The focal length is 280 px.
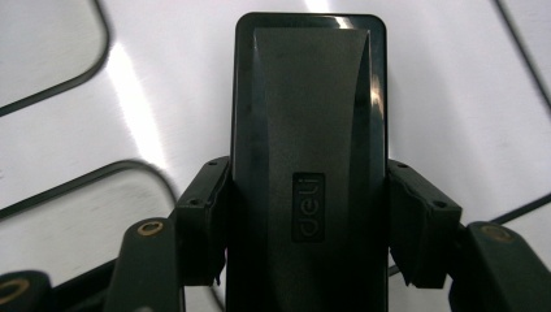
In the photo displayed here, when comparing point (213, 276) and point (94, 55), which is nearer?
point (213, 276)

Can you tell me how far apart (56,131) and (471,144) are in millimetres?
173

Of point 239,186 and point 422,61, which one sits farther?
point 422,61

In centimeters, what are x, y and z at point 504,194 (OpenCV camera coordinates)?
(9.7, 1.6, 11.8)

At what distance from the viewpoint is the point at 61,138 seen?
0.12 m

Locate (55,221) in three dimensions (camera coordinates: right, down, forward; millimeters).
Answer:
(-91, 27, 116)

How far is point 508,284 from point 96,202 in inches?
5.22

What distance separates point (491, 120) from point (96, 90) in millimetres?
168

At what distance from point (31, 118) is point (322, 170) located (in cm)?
12.2

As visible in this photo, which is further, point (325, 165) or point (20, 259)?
point (20, 259)

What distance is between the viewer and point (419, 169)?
0.12m

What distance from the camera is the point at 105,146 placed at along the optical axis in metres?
0.12

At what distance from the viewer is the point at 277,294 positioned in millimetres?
73

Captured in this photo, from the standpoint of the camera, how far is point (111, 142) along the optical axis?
0.12 meters

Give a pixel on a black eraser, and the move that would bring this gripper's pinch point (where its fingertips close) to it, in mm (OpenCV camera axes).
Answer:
[308, 130], offset (0, -13, -35)

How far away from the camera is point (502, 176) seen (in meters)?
0.12

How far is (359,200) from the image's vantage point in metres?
0.07

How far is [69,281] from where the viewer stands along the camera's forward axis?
114 mm
